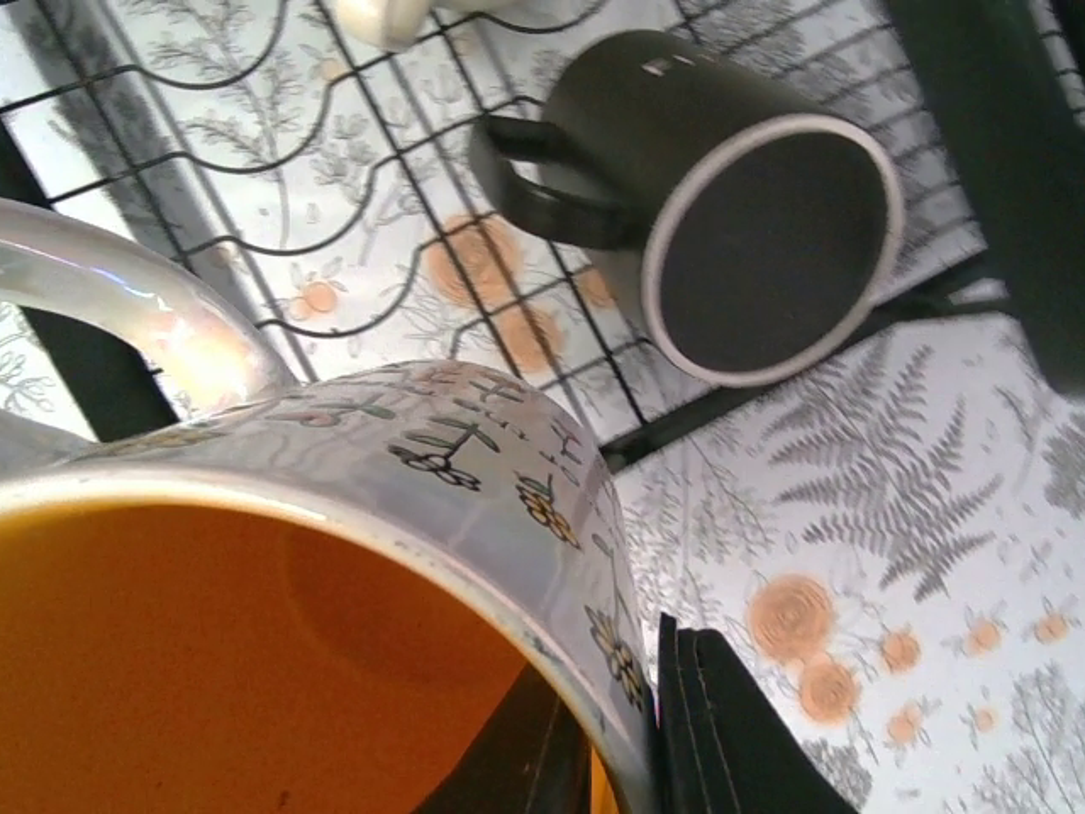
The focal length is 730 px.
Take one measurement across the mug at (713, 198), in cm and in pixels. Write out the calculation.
Actual span ≈ 13.3 cm
Opposite edges: (564, 70), (858, 324)
Span in the image = √((858 − 564)² + (324 − 70)²) = 389 px
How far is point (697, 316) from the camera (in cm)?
20.8
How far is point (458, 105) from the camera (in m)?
0.304
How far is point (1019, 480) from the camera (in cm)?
34.7
